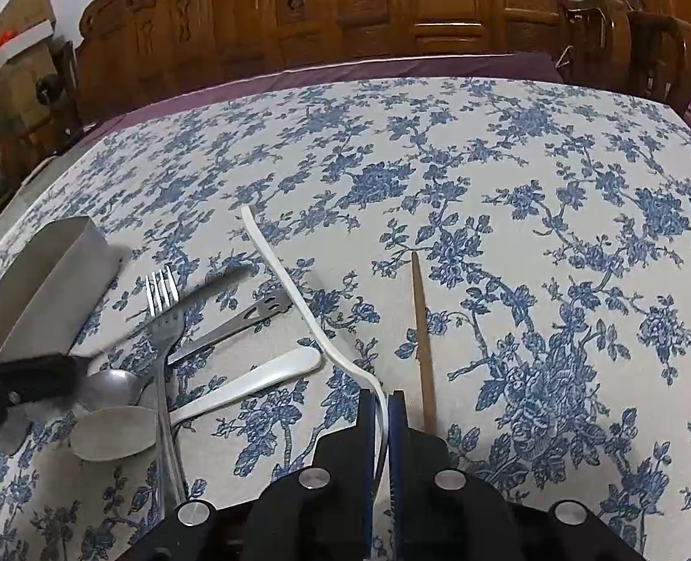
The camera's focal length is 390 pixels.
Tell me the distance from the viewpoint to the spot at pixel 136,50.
127.0 centimeters
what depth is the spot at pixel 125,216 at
38.0 centimeters
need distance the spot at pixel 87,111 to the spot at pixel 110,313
193.4 centimeters
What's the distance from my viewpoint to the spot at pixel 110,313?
26.7 centimeters
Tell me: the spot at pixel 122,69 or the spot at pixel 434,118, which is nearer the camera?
The spot at pixel 434,118
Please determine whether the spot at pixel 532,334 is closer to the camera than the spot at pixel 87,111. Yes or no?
Yes
